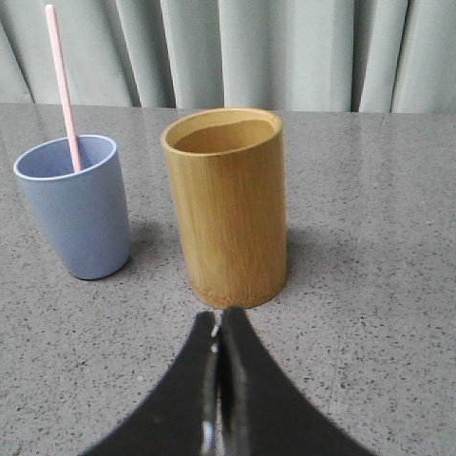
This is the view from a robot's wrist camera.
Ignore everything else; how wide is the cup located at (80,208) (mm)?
approx. 69 millimeters
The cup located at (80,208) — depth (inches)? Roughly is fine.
approx. 14 inches
